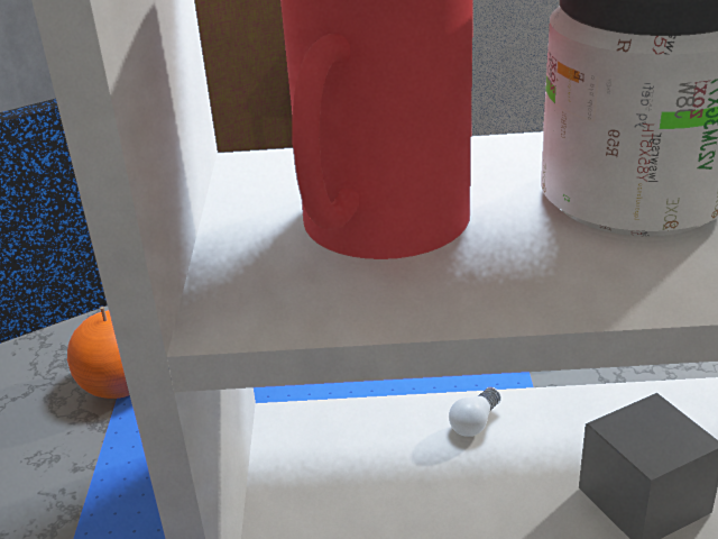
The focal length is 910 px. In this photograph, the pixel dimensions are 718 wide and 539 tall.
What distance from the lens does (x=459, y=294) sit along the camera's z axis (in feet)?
1.177

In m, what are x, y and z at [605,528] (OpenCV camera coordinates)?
(0.129, 0.135, 0.478)

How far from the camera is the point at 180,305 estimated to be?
0.363 meters

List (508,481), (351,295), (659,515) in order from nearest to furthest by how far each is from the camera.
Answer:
1. (351,295)
2. (659,515)
3. (508,481)

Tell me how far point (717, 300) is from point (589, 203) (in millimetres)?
67

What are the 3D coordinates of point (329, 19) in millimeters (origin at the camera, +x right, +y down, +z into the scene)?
(-11, -92, 333)

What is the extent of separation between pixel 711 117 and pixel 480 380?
0.294 metres

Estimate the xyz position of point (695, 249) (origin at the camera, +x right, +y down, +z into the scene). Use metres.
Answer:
(0.138, -0.008, 0.377)

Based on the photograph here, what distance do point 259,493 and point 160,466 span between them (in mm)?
157

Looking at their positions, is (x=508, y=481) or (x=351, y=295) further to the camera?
(x=508, y=481)

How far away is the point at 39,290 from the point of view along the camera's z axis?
83.11 inches

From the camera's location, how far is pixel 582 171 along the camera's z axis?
380 mm

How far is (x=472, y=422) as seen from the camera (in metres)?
0.528

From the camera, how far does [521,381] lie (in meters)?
0.608

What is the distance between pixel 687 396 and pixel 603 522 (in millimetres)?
121

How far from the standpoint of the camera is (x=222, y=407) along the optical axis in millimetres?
452

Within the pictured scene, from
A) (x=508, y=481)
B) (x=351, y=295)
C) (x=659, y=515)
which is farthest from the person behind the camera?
(x=508, y=481)

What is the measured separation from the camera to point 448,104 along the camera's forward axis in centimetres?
35.8

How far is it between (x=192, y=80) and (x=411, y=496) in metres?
0.252

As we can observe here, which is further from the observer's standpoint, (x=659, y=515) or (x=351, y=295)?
(x=659, y=515)

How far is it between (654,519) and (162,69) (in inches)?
12.60

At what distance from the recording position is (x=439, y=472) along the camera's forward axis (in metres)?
0.518
